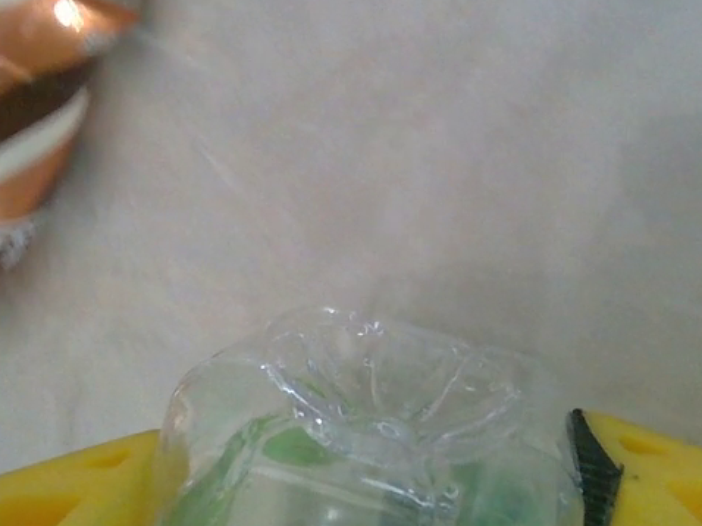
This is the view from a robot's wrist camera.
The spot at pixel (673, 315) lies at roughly 3.8 inches from the camera.
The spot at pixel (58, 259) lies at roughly 7.0 inches from the camera.
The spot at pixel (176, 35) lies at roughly 5.6 inches from the camera.
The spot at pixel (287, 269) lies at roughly 5.3 inches from the camera.
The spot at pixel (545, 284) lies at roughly 4.2 inches from the camera.
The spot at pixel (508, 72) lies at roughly 4.1 inches from the camera.
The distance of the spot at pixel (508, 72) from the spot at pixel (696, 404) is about 2.6 inches.
